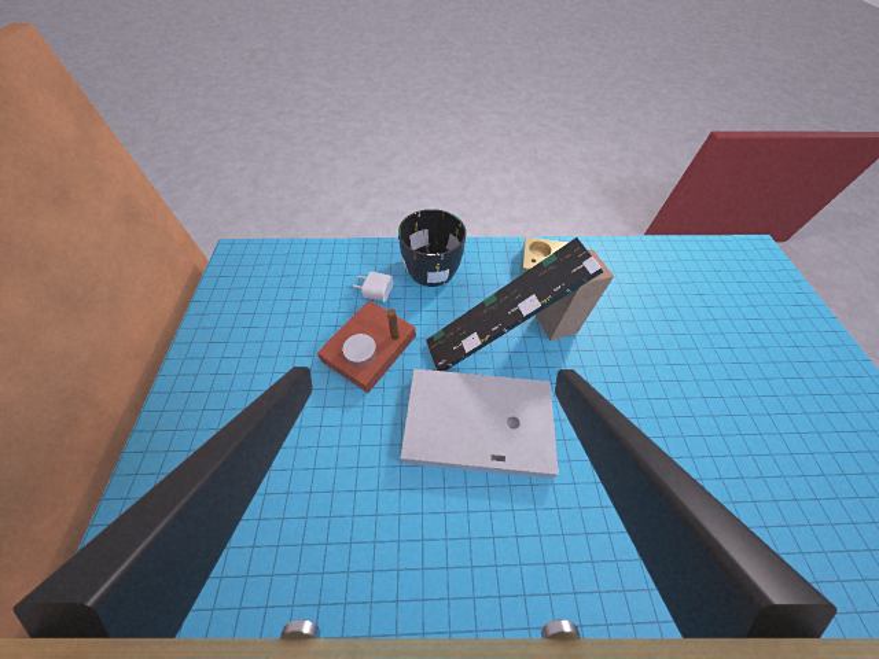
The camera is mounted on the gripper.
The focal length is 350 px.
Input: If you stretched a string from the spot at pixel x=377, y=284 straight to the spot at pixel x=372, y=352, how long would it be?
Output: 12 cm
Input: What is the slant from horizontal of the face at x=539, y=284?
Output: 37 degrees
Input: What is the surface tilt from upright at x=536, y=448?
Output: 90 degrees
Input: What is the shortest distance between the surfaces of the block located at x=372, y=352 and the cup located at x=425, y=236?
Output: 7 cm
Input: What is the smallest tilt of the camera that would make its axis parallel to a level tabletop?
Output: 56 degrees
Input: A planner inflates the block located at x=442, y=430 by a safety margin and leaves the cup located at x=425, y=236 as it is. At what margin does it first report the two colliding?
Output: 15 cm
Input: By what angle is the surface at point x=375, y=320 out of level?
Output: 0 degrees
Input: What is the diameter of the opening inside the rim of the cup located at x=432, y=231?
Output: 9 cm
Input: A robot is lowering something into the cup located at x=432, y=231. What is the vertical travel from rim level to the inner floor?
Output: 8 cm
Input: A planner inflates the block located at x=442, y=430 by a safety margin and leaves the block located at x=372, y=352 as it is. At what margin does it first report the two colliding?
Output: 3 cm
